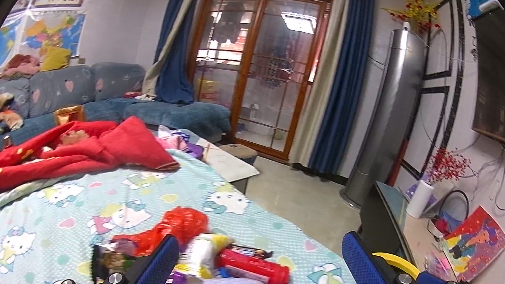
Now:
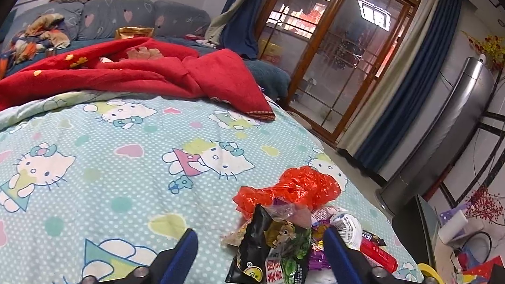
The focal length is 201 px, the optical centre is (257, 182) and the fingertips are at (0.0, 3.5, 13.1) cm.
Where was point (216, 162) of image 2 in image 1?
[121, 219]
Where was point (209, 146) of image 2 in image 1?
[118, 208]
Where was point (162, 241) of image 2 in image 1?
[84, 277]
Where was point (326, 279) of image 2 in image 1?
out of view
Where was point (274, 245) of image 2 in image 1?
[111, 267]
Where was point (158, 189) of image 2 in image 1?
[83, 246]
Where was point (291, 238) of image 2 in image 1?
[122, 263]
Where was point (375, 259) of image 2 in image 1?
[254, 271]
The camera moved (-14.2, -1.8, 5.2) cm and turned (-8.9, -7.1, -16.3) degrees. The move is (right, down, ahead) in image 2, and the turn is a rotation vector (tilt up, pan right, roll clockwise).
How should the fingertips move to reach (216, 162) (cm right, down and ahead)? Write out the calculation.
In image 1: (121, 219)
Lens distortion: too large to triangulate
Depth by eye ≈ 25.1 cm
Right of the camera = (x − centre x) × depth / focal length = (216 − 257) × 25.1 / 201 = -5.1 cm
Down from the camera = (y − centre y) × depth / focal length = (162 − 182) × 25.1 / 201 = -2.5 cm
From the fingertips = (right, down, depth) − fingertips = (-5.1, -2.5, 25.1) − (0.0, 3.5, 13.1) = (-5.1, -6.0, 12.0) cm
Between the fingers? no
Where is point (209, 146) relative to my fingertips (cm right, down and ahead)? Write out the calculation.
In image 1: (118, 208)
Lens distortion: too large to triangulate
Depth by eye ≈ 27.1 cm
Right of the camera ≈ -6.8 cm
Down from the camera ≈ -5.0 cm
From the fingertips = (right, down, depth) − fingertips = (-6.8, -5.0, 27.1) − (0.0, 3.5, 13.1) = (-6.8, -8.5, 14.0) cm
Between the fingers? no
